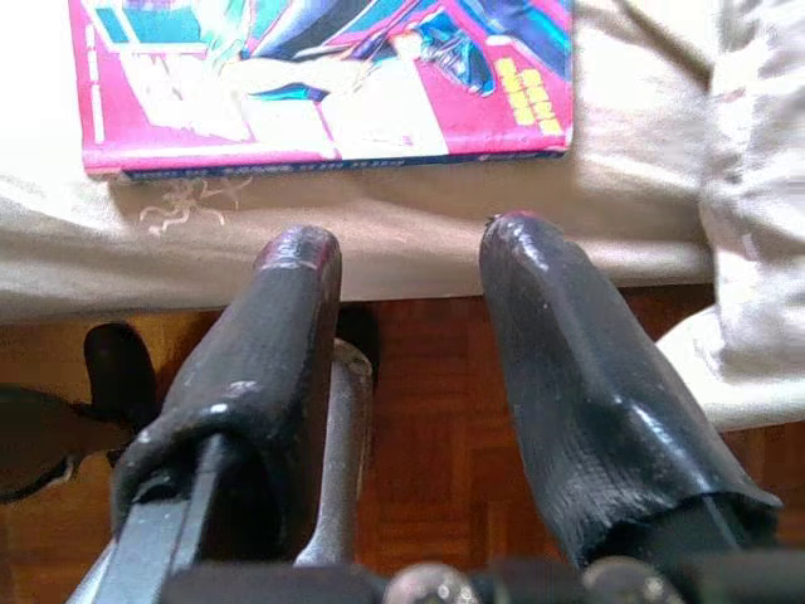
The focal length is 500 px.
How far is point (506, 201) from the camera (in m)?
0.23
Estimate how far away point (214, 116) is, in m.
0.21
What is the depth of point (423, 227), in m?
0.23
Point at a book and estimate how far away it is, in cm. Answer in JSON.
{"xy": [326, 74], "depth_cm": 21.1}
